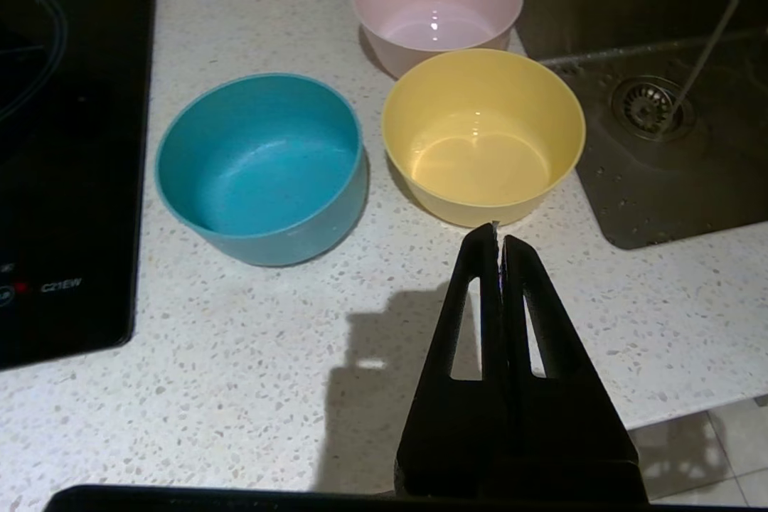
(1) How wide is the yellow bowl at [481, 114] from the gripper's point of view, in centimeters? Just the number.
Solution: 11.9
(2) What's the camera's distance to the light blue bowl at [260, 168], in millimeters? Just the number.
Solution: 313
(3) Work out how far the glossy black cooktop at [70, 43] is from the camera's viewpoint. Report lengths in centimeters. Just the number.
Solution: 36.1
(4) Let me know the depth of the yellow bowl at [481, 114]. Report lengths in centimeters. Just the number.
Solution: 33.6
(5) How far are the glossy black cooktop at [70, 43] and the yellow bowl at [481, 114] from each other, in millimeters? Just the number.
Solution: 328
